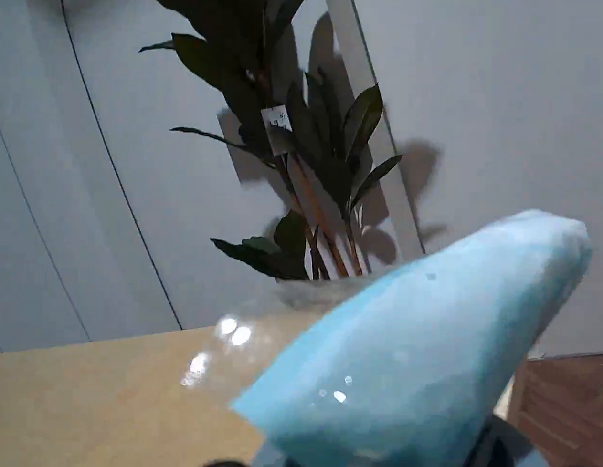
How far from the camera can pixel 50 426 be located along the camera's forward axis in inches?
15.85

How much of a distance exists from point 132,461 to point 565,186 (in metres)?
1.353

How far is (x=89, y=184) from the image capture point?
2.086 metres

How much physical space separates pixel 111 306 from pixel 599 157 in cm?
207.0

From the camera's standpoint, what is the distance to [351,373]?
8.0 cm

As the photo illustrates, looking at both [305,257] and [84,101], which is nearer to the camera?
[305,257]

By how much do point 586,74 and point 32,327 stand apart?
241.3 cm

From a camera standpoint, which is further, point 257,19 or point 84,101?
point 84,101

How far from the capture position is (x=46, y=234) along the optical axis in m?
2.288

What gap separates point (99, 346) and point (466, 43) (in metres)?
1.240

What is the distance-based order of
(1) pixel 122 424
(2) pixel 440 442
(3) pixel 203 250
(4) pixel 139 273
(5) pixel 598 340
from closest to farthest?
(2) pixel 440 442, (1) pixel 122 424, (5) pixel 598 340, (3) pixel 203 250, (4) pixel 139 273

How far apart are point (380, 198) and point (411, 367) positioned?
1337 millimetres

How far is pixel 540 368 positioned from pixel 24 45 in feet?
7.844

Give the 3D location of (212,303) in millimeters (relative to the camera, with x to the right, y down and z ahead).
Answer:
(-405, 309, 2148)

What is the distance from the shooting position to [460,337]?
0.081 meters

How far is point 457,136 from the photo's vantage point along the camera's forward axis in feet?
4.620

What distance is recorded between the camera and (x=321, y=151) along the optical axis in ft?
4.385

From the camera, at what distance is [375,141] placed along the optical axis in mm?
1440

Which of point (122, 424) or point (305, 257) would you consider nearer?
point (122, 424)

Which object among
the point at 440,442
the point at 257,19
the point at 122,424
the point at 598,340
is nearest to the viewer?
the point at 440,442

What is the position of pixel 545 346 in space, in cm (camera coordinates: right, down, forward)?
(81.9, 38.5, 144.3)

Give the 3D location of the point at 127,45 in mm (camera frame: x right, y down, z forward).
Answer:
(-713, -755, 1951)

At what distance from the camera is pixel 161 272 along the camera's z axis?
88.85 inches
